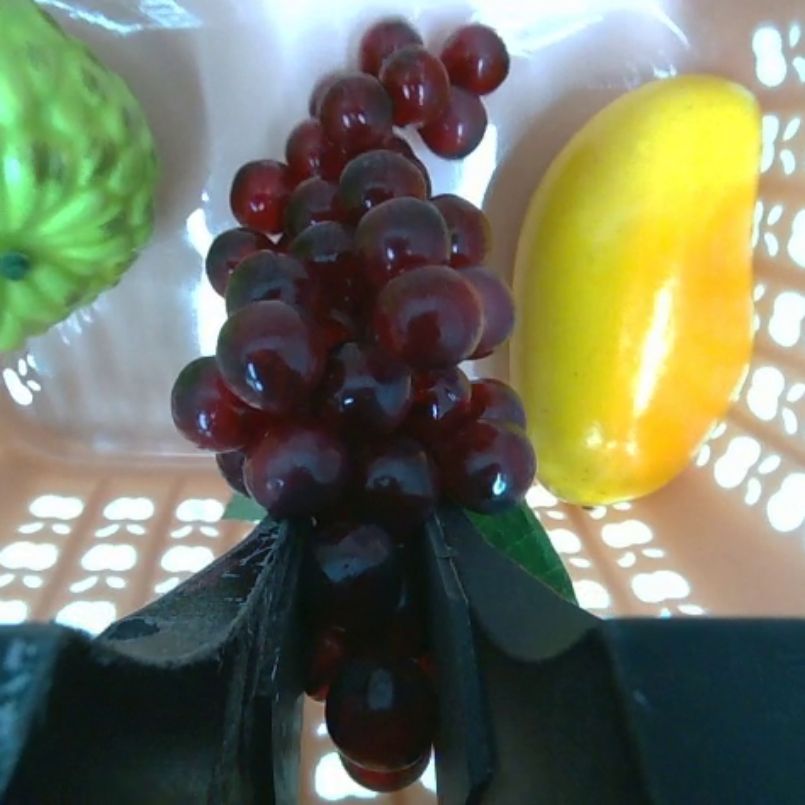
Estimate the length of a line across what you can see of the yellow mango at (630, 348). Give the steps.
Real span ≈ 11.3 cm
Endpoints: (624, 500), (642, 88)
Span in the image = √((642 - 624)² + (500 - 88)²) = 412 px
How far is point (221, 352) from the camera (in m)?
0.113
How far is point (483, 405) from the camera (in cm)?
13.3
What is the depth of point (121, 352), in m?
0.219
